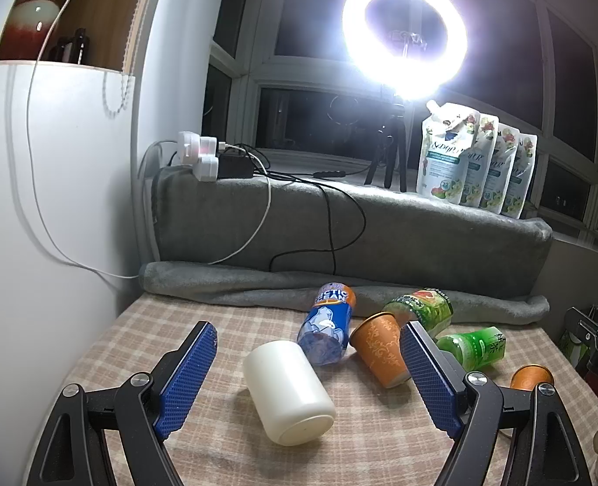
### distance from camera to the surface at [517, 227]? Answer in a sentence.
The surface at [517, 227] sits 41 cm from the camera.

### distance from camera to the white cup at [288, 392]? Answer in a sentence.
The white cup at [288, 392] sits 22 cm from the camera.

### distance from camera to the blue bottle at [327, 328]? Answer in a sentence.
The blue bottle at [327, 328] sits 31 cm from the camera.

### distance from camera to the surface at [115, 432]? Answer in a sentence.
The surface at [115, 432] sits 18 cm from the camera.

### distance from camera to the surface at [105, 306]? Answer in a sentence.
The surface at [105, 306] sits 38 cm from the camera.

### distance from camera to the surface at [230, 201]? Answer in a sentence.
The surface at [230, 201] sits 43 cm from the camera.

